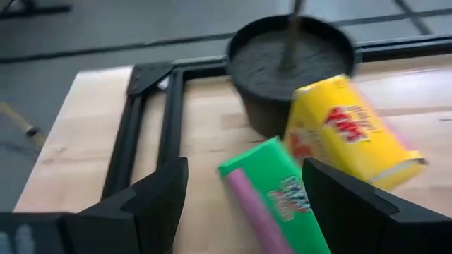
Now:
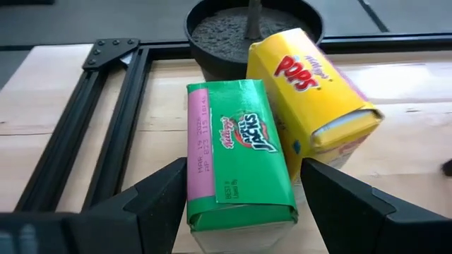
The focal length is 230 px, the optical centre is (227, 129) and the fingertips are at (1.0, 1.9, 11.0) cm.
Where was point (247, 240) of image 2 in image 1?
out of view
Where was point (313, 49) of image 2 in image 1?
[359, 97]
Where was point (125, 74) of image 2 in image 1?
[165, 98]
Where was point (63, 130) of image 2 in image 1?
[119, 157]
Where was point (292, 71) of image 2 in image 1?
[340, 122]
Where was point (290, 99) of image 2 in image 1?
[341, 148]
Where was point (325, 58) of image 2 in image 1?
[371, 106]
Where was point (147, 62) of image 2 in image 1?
[183, 84]
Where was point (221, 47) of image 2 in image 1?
[259, 78]
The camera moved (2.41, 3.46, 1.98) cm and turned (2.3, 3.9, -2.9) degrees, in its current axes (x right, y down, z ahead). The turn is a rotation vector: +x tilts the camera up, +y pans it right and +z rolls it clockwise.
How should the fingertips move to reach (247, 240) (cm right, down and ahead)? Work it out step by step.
Match in image 1: out of view, so can't triangulate
Depth by eye ~ 11.1 cm
Right of the camera = (x - centre x) * depth / focal length = (247 - 227) * 11.1 / 230 = 1.0 cm
Down from the camera = (y - centre y) * depth / focal length = (240 - 129) * 11.1 / 230 = 5.4 cm
Offset = (right, down, depth) - fingertips = (1.0, 5.4, 11.1) - (1.0, 1.9, 11.0) = (0.0, 3.5, 0.1) cm
Would the fingertips close on that exact spot? no
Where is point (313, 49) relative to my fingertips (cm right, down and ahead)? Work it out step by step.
Match in image 1: (359, 97)
Lens distortion: small
With the camera's turn undone = (359, 97) rotated by (-2.3, -3.9, 2.9) degrees = (340, 113)
Parallax in y = 113 - 49 = 64 px
Pixels from centre = 113 - 129 = -16 px
Depth = (focal length * move down - pixels from centre * move ahead) / parallax = (230 * 3.46 - (-16) * 1.98) / 64 = (795.8 - (-31.68)) / 64 = 827.48 / 64 = 12.9 cm
Right of the camera = (x - centre x) * depth / focal length = (313 - 227) * 12.9 / 230 = 4.8 cm
Down from the camera = (y - centre y) * depth / focal length = (49 - 129) * 12.9 / 230 = -4.5 cm
Offset = (right, down, depth) - fingertips = (4.8, -4.5, 12.9) - (1.0, 1.9, 11.0) = (3.8, -6.4, 1.9) cm
Would the fingertips close on that exact spot? no
